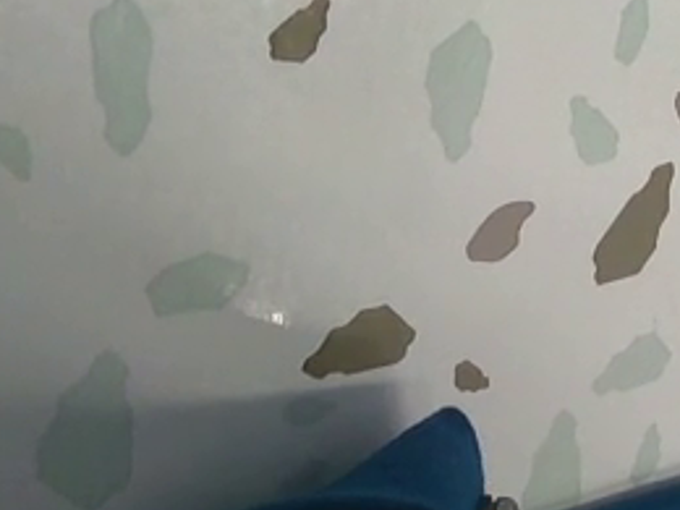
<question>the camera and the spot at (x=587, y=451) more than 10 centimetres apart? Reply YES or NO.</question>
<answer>YES</answer>
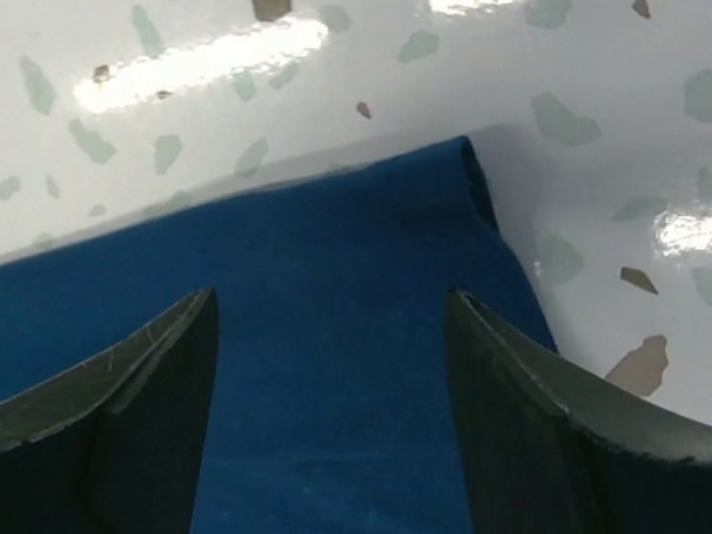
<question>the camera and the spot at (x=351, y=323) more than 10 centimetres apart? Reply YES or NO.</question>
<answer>YES</answer>
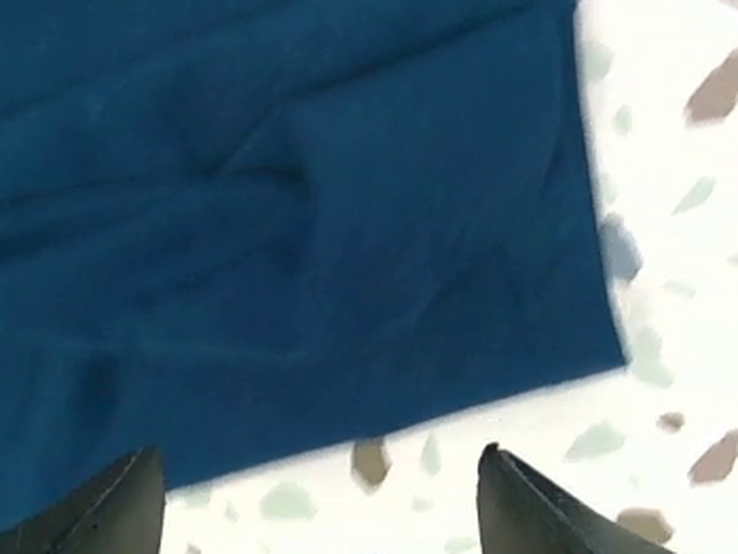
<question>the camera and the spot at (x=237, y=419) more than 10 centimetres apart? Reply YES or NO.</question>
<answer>YES</answer>
